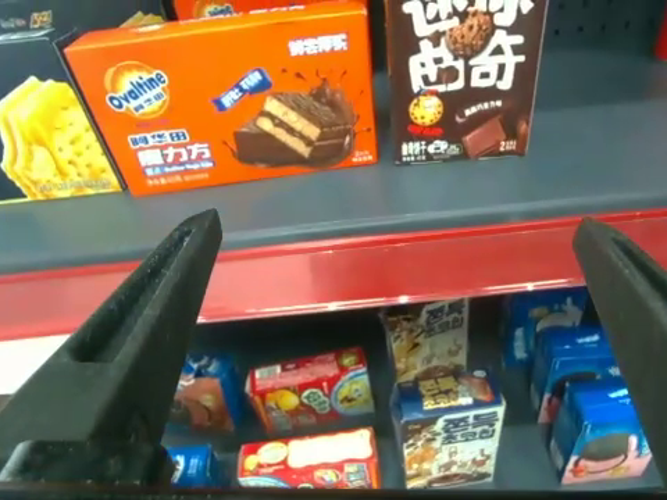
3D dist the spot at (549, 243) to the spot at (9, 63) ... 13.3 inches
the spot at (549, 243) range from camera ... 9.9 inches
the spot at (406, 209) distance to camera ... 10.6 inches
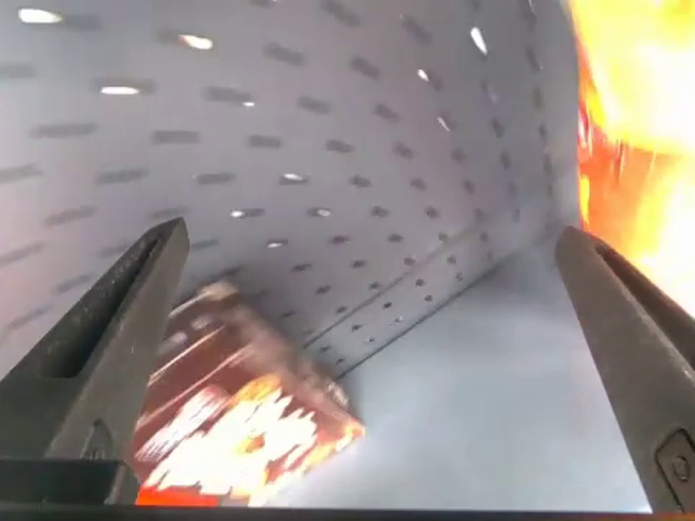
3D dist the spot at (35, 291) to the spot at (646, 398) ... 8.2 inches
the spot at (646, 398) range from camera ... 3.5 inches
the spot at (521, 317) distance to camera ... 12.1 inches
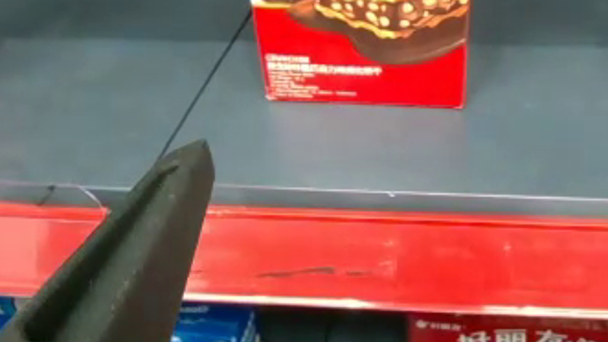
3D dist the spot at (236, 81) to the spot at (217, 67) ... 0.9 inches
the spot at (280, 2) range from camera ... 11.4 inches
the spot at (217, 67) distance to camera ... 13.9 inches
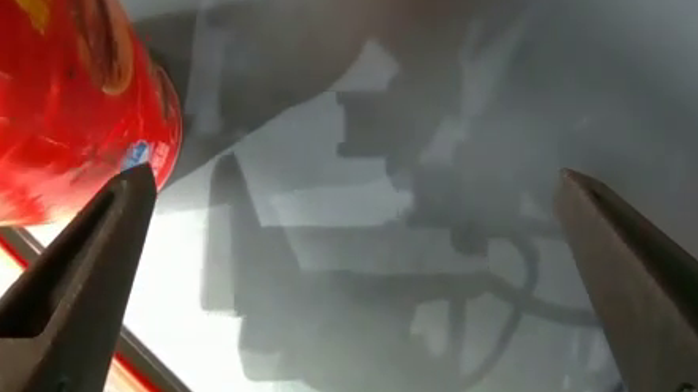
3D dist the spot at (614, 247) to the spot at (197, 119) ... 5.8 inches
the spot at (168, 225) range from camera ... 7.4 inches
the spot at (193, 149) distance to camera ... 7.6 inches
